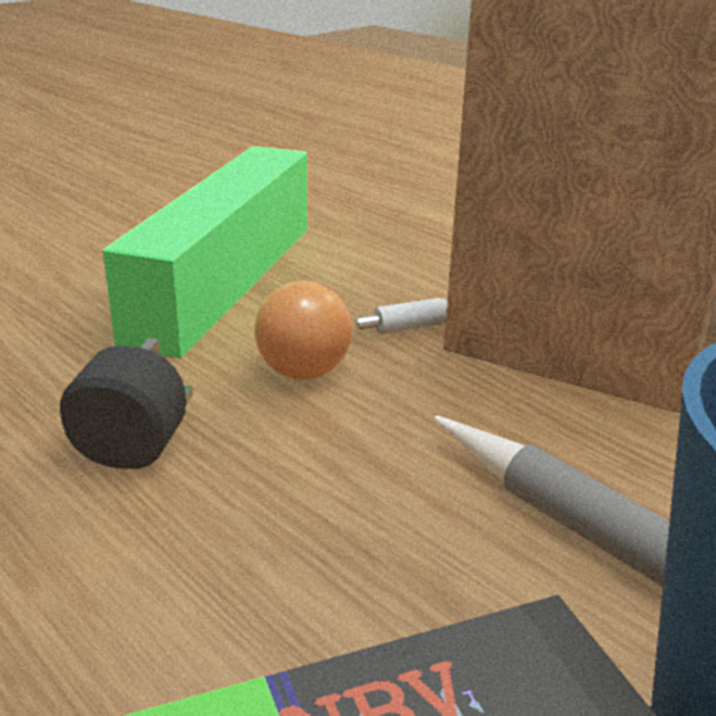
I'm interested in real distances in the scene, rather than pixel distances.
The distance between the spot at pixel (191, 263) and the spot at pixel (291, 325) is 6.1 cm.
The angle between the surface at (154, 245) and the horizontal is 0 deg.
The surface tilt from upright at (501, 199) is 0 deg.
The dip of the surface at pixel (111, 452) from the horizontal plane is 90 deg.
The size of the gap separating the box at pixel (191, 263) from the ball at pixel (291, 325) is 3.3 cm.
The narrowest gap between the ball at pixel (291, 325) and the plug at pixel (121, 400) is 3.2 cm.
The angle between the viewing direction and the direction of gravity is 60 deg.
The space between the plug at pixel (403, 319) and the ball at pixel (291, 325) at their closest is 2.1 cm.
